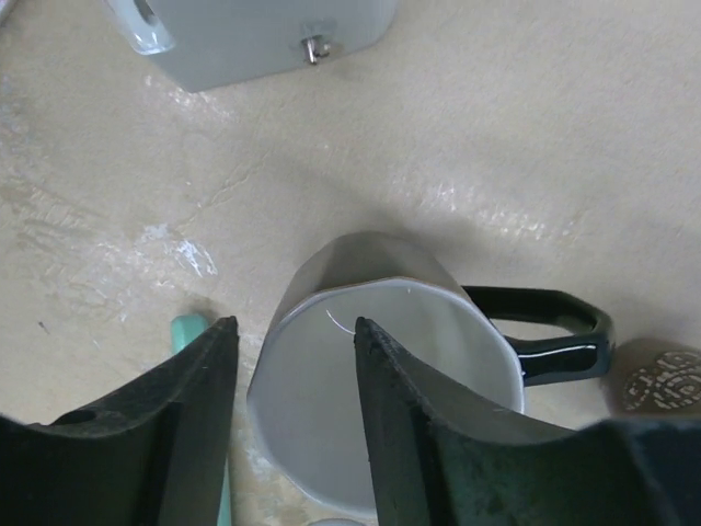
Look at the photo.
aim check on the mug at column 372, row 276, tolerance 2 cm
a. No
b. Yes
a
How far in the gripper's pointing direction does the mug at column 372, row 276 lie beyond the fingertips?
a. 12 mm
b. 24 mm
a
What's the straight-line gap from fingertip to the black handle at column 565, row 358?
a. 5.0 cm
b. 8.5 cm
b
